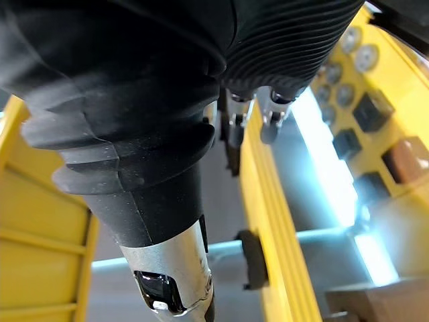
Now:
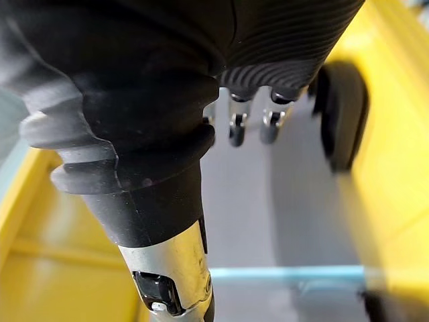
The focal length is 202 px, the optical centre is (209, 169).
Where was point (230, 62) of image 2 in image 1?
on the gripper
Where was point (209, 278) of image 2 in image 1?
on the gripper
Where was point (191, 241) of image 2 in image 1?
on the gripper
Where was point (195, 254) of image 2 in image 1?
on the gripper
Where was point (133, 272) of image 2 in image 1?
on the gripper
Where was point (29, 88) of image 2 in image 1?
on the gripper
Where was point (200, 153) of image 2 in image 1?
on the gripper
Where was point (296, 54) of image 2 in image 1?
on the gripper
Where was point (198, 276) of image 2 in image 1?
on the gripper
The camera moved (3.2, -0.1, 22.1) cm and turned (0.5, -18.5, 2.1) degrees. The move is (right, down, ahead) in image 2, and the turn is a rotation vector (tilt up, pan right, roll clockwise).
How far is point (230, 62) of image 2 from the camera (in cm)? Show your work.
In image 1: it moves with the camera, so can't triangulate
Depth ≈ 8.2 cm
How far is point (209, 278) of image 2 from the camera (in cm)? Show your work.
In image 1: it moves with the camera, so can't triangulate
Depth ≈ 10.1 cm
